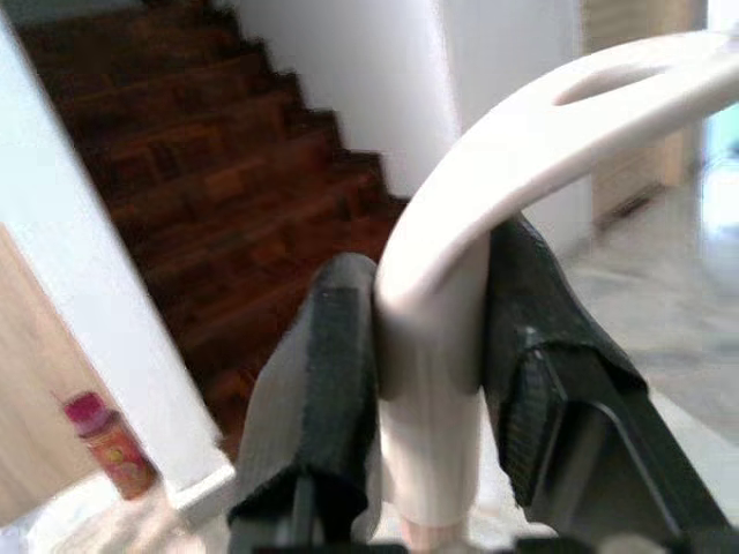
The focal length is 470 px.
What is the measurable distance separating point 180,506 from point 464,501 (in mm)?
1121

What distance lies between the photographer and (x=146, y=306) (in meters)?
0.910

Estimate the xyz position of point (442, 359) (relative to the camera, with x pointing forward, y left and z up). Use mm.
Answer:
(77, -12, -15)

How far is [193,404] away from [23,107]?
634mm

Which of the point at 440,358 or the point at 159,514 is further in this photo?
the point at 159,514

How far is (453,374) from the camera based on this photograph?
7.9 cm

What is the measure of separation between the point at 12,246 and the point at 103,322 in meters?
0.450

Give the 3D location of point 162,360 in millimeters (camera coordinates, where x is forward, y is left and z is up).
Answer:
(945, 423, -186)

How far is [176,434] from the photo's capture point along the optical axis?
99.5cm

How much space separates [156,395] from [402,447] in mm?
993

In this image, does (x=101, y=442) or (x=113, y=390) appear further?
(x=101, y=442)

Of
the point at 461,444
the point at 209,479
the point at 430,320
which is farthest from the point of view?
the point at 209,479

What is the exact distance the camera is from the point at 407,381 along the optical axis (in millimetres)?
81

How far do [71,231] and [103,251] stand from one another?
6.1 centimetres

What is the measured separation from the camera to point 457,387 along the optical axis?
3.22 inches

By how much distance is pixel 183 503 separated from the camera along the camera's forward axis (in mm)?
1028

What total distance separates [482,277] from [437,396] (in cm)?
2.5

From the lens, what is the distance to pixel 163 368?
95.0 cm

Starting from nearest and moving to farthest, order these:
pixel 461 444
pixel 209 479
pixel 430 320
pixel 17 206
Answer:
pixel 430 320 → pixel 461 444 → pixel 17 206 → pixel 209 479

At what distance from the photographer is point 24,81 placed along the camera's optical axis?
785 mm

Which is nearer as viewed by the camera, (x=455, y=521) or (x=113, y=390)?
(x=455, y=521)

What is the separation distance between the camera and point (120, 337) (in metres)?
0.899

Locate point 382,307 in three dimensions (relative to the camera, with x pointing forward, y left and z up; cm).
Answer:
(7.5, -0.2, -0.6)
